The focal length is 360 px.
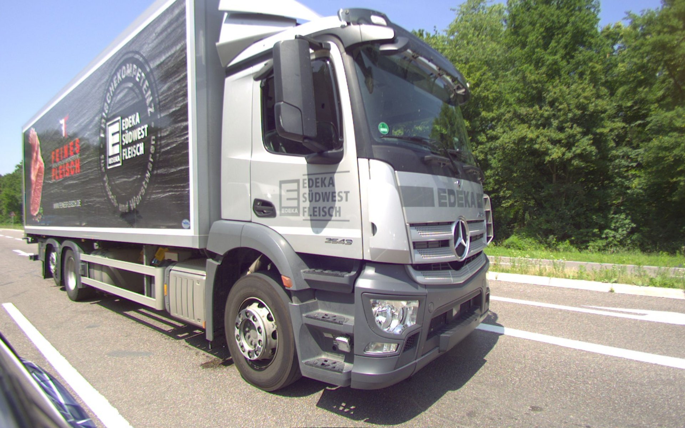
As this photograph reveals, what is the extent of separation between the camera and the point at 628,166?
1935 cm

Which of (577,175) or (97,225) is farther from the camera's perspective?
(577,175)

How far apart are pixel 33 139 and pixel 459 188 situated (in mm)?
9555

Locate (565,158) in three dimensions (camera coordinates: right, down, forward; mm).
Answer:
(11779, -2748, 18389)

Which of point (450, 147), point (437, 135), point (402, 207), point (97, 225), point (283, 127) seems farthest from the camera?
point (97, 225)

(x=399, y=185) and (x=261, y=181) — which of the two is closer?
(x=399, y=185)

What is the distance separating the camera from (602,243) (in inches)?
754

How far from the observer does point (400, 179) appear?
93.5 inches

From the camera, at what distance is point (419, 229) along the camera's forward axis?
240 centimetres

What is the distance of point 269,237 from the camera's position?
2830 mm

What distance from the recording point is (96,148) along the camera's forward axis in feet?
17.2

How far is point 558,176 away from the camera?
2186cm

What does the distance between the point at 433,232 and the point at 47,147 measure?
809 centimetres

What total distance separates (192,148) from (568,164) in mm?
25157

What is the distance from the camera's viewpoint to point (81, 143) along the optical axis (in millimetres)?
5616

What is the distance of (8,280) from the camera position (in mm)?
8936

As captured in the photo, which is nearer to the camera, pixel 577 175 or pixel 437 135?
pixel 437 135

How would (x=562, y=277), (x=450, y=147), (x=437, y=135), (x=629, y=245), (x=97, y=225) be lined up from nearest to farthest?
(x=437, y=135), (x=450, y=147), (x=97, y=225), (x=562, y=277), (x=629, y=245)

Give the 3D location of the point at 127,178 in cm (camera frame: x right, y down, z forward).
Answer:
(-264, -42, 448)

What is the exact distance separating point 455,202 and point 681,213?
2542 centimetres

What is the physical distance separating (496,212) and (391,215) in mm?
1917

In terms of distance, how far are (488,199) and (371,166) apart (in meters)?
1.73

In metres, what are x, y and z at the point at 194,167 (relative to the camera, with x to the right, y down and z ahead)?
(-1.38, -0.42, 3.46)
